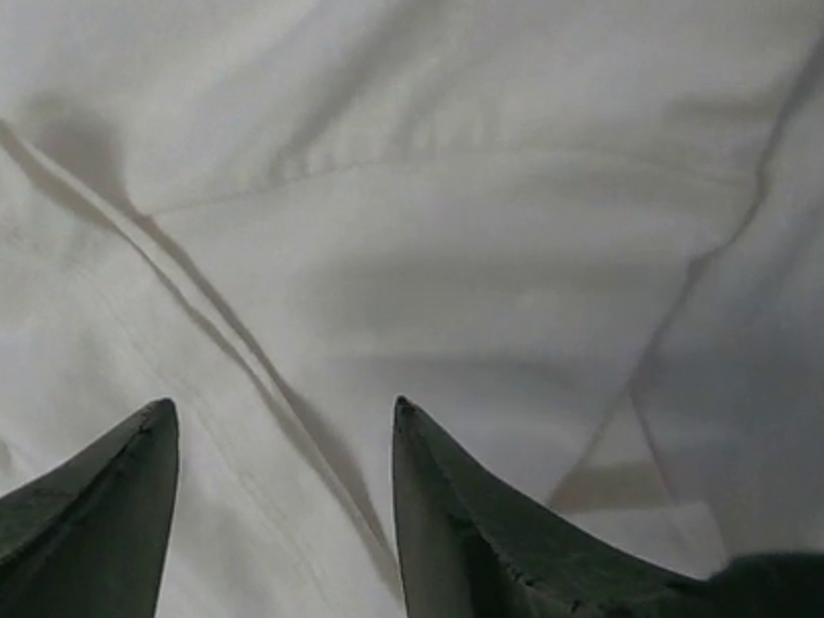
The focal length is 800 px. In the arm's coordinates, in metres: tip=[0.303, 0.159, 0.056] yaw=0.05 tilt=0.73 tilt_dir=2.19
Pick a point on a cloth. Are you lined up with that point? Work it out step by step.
Cloth: at (282, 136)
Spot straight below the gripper: (371, 355)
Gap right in the picture ~ -0.023 m
Gap up in the picture ~ 0.050 m
Picture right, in the arm's axes = (cos(yaw), sin(yaw)) = (cos(0.05), sin(0.05)) = (0.999, 0.050)
Picture up, in the arm's axes = (-sin(yaw), cos(yaw)) = (-0.050, 0.999)
Move = gap right * picture right + gap up * picture up = -0.023 * (0.999, 0.050) + 0.050 * (-0.050, 0.999) = (-0.025, 0.049) m
Goal = tip + move = (0.303, 0.159) + (-0.025, 0.049) = (0.278, 0.208) m
Distance to move = sqrt((-0.025)**2 + 0.049**2) = 0.055 m
Lined up (within 0.02 m)? 0.055 >= 0.02, so no
